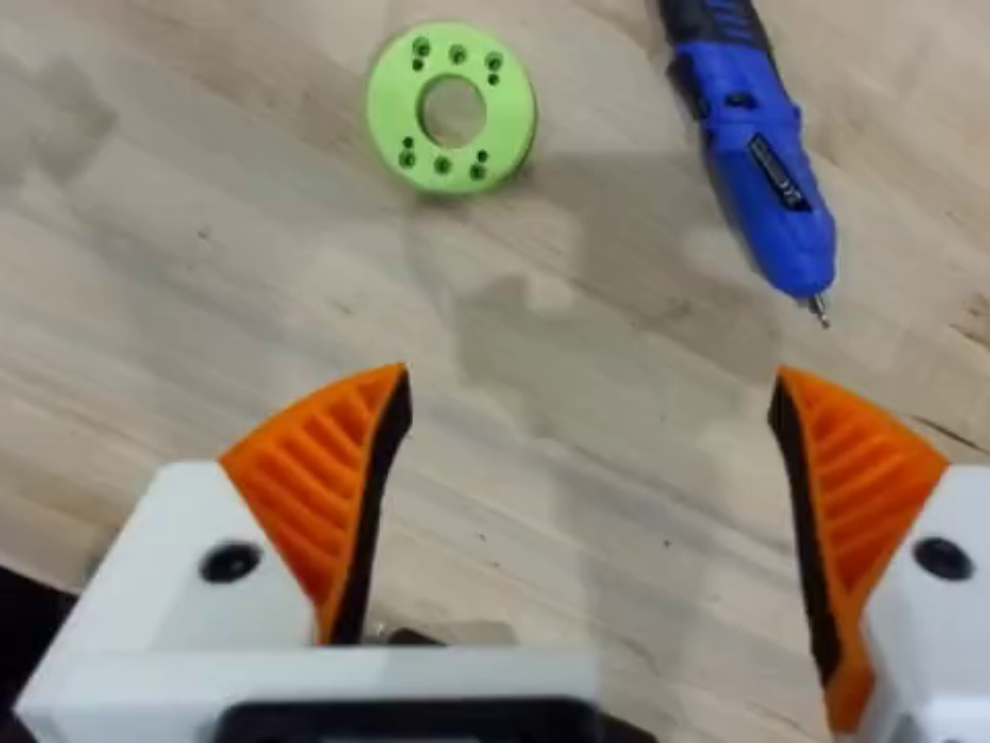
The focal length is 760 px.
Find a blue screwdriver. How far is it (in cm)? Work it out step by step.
Pixel: (722, 73)
Endpoints: (712, 176), (800, 140)
Apparent span = sqrt((800 - 712)^2 + (176 - 140)^2) = 95 px
Actual span: about 4.9 cm
Depth = focal length * actual span / apparent span = 760 * 4.9 / 95 = 39.2 cm
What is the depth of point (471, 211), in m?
0.435
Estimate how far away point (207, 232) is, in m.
0.426
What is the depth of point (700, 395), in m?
0.472
